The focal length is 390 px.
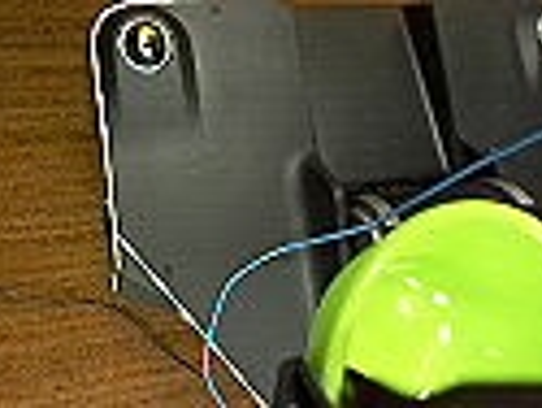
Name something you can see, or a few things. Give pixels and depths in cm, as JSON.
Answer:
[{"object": "lime-green bowl", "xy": [466, 306], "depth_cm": 15.4}]

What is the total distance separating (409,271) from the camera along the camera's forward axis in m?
0.16

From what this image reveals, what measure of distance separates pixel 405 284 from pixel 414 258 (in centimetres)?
1.5

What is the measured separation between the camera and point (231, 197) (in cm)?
41.3

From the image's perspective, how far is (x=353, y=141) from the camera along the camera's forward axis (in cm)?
50.5

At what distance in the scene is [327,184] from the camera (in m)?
0.42

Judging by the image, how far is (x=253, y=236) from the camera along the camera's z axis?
0.41m

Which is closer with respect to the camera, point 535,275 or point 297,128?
point 535,275

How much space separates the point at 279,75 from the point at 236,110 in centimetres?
6.7

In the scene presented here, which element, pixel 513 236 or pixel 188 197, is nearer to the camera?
pixel 513 236

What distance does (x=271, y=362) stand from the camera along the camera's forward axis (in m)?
0.40

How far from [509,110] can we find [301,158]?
1.001ft

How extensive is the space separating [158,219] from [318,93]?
259 mm

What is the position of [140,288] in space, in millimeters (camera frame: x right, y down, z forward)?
(-134, 87, 395)

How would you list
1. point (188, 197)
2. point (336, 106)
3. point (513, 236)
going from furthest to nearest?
point (336, 106) → point (188, 197) → point (513, 236)

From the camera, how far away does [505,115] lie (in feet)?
1.76

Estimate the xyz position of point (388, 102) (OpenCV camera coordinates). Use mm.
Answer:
(153, -134, 529)

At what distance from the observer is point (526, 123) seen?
1.785 feet
